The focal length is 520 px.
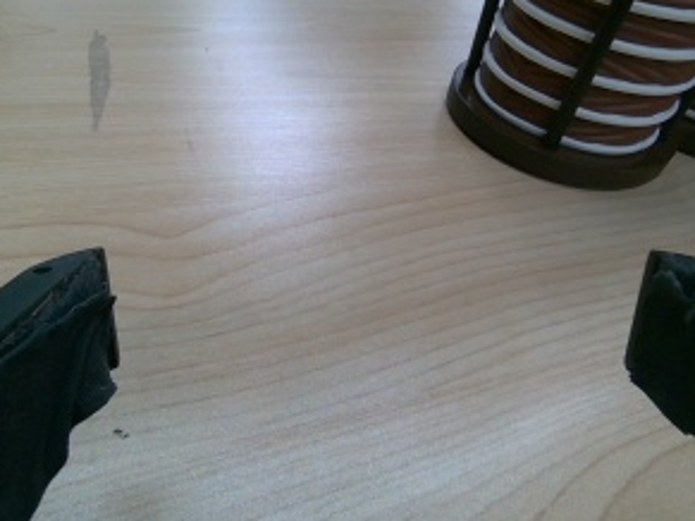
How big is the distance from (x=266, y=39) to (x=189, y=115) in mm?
92

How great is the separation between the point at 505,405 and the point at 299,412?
5.7 centimetres

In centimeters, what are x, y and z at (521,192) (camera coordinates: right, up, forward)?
(7.2, 2.8, 22.0)

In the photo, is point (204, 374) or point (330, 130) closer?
point (204, 374)

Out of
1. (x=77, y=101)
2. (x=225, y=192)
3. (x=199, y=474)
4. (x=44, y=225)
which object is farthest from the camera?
(x=77, y=101)

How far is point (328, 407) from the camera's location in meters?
0.136

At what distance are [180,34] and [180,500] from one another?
24.3 centimetres

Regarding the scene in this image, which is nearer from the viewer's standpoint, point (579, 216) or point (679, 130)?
point (579, 216)

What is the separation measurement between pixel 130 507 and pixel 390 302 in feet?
0.300

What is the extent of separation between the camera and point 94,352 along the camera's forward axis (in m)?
0.078

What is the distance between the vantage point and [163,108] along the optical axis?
8.69 inches

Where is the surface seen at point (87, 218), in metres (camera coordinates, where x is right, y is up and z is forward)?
(-0.087, 0.014, 0.168)

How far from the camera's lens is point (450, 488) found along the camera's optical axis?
4.96 inches

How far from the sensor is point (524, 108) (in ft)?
0.742

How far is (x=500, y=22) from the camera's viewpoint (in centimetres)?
22.8

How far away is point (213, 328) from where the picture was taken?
0.480 feet

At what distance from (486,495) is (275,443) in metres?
0.052

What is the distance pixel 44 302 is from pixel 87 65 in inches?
8.29

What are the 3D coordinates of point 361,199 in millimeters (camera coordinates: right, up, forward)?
(5, 23, 199)

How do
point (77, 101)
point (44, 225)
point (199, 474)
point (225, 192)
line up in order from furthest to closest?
point (77, 101) → point (225, 192) → point (44, 225) → point (199, 474)

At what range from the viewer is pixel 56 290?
7.1 centimetres

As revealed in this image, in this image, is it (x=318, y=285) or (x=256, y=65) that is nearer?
(x=318, y=285)

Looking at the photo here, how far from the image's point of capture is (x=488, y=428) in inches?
5.48
